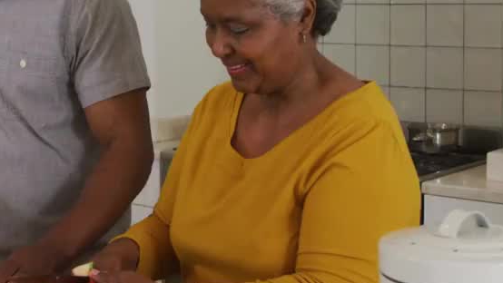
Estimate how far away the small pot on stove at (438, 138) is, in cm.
356.1
